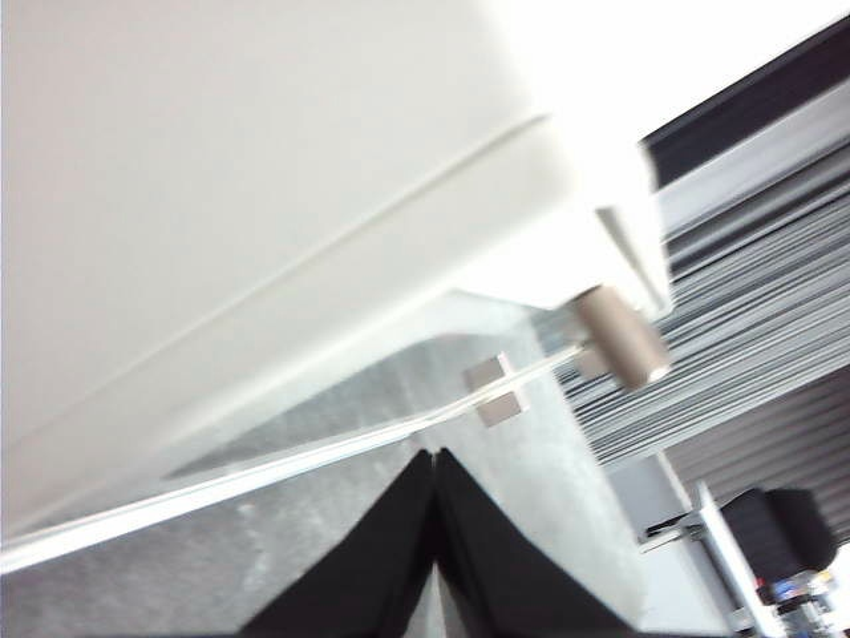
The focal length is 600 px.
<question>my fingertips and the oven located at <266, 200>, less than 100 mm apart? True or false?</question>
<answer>True.</answer>
